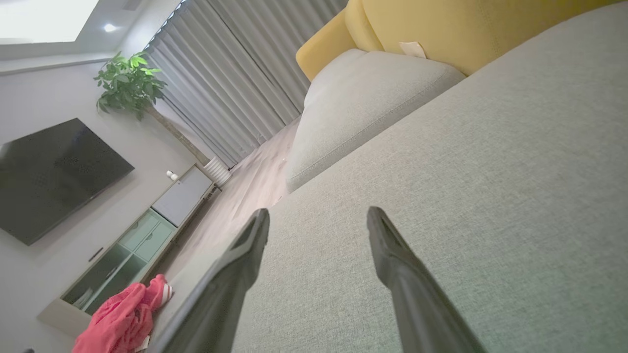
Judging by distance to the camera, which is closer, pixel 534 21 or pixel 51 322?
pixel 534 21

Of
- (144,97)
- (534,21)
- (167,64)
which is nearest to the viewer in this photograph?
(534,21)

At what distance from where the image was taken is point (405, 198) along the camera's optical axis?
0.837 ft

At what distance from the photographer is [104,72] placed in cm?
278.6

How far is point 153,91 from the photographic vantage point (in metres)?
3.020

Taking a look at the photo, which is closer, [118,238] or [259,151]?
[118,238]

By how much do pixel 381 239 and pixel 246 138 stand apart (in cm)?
430.0

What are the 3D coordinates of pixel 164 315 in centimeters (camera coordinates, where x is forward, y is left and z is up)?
(46.2, 29.3, -23.3)

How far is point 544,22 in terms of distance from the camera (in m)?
0.420

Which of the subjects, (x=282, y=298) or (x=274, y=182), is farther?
(x=274, y=182)

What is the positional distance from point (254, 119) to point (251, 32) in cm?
121.1

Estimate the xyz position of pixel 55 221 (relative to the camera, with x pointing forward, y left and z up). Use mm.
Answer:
(1843, 2075, -207)

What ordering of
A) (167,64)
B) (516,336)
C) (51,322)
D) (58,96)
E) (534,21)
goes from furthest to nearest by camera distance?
1. (167,64)
2. (58,96)
3. (51,322)
4. (534,21)
5. (516,336)

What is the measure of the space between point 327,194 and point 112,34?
4.384m

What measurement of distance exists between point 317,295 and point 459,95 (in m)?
0.347

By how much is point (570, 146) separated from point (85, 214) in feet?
9.951

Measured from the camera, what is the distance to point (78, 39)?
2.721m

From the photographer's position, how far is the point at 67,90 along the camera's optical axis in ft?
8.237

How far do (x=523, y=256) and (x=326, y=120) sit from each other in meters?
0.711

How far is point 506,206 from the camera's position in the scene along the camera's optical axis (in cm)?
18.3

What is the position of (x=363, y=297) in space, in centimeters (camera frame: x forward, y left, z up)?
(20.6, -4.2, -8.7)

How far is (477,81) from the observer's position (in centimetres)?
35.0

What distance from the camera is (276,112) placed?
3859mm
